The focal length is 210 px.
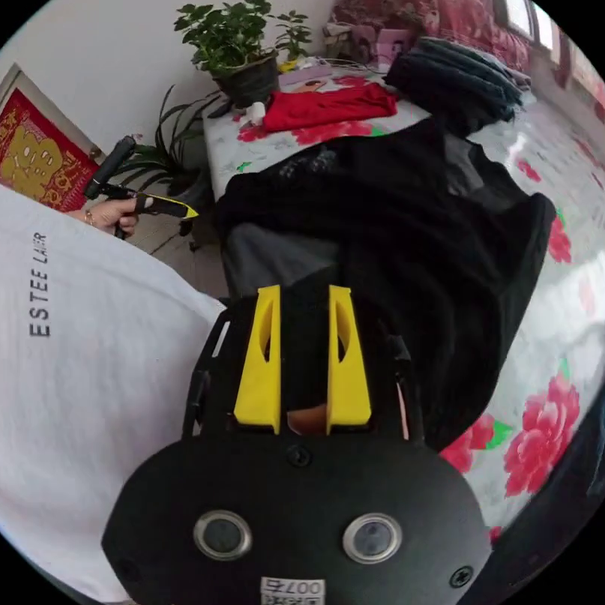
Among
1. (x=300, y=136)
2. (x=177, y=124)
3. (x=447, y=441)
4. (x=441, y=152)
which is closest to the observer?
(x=447, y=441)

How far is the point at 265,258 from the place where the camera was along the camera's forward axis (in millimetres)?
302

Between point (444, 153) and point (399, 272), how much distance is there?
11.66 inches

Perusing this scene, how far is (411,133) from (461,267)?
0.997 ft

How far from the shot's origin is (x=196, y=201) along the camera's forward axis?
3.212 feet

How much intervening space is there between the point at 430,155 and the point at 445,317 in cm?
30.3

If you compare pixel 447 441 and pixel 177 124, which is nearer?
pixel 447 441

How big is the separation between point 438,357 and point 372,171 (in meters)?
0.310

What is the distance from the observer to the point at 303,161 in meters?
0.361

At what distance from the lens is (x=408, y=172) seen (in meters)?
0.303

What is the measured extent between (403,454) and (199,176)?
51.16 inches

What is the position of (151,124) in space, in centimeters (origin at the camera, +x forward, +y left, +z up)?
(63.4, 73.4, 87.4)

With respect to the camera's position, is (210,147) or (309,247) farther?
(210,147)

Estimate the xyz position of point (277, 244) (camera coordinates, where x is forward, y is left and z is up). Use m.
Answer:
(0.307, 0.038, 0.088)

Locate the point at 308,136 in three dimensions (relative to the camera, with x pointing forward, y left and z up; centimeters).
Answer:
(42.1, -2.0, 40.6)

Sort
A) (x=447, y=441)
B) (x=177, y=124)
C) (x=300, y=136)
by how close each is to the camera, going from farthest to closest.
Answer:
(x=177, y=124) → (x=300, y=136) → (x=447, y=441)

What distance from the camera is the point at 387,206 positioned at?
289mm

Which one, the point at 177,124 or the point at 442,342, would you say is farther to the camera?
the point at 177,124

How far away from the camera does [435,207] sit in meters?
0.279

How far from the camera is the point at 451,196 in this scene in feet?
0.927

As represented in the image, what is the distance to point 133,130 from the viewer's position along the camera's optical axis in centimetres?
59.0

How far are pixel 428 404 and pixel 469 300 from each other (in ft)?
0.464

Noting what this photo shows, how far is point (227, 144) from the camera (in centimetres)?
49.1
